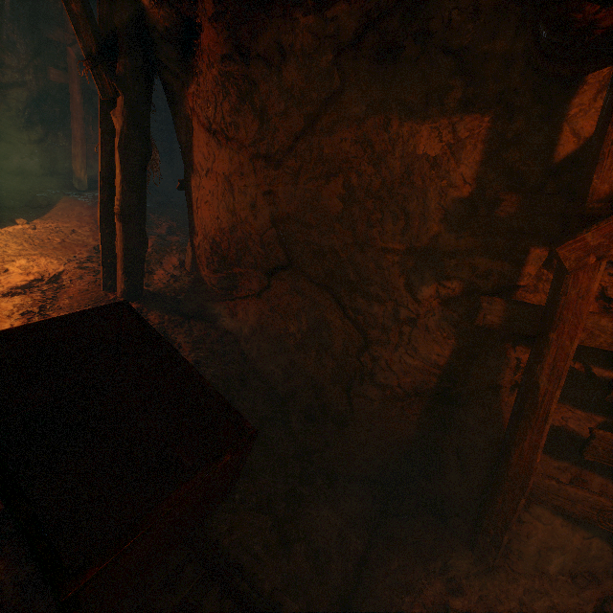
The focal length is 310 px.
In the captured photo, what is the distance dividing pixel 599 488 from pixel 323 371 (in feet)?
8.06

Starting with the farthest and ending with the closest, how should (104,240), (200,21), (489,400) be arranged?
(104,240), (200,21), (489,400)

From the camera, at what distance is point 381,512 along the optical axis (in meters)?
3.21

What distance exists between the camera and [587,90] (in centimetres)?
182

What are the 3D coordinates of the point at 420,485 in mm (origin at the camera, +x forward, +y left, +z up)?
(3340, -1237, -1947)

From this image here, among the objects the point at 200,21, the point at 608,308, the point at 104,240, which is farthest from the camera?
the point at 104,240

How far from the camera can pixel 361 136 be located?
248cm

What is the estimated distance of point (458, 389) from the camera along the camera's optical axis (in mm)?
2832

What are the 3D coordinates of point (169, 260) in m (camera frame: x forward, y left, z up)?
(5.96, 2.67, 0.90)

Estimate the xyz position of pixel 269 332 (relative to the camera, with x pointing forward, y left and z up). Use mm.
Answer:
(4090, 492, -351)

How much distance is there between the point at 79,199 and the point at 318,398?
7.11m

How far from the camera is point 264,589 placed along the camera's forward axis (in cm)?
238

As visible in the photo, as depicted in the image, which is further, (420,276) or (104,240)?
(104,240)

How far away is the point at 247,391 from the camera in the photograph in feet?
13.0

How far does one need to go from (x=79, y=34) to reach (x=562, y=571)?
6.48 metres

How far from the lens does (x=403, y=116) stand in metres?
2.25

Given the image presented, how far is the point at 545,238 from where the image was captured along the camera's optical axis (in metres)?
2.14

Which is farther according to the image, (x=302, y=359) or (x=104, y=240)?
(x=104, y=240)

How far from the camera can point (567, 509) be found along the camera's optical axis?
2.31m

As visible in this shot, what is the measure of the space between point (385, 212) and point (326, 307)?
3.95 ft

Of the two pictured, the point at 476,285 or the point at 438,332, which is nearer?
the point at 476,285

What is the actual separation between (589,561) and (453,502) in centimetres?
105

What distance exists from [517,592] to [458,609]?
517 millimetres
